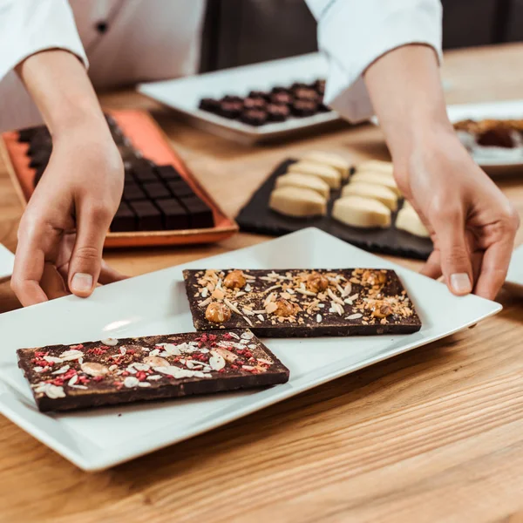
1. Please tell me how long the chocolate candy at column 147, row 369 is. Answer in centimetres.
About 15.0 centimeters
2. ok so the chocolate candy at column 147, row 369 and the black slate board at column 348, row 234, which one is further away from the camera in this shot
The black slate board
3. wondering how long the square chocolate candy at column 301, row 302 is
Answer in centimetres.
About 15.3 centimeters
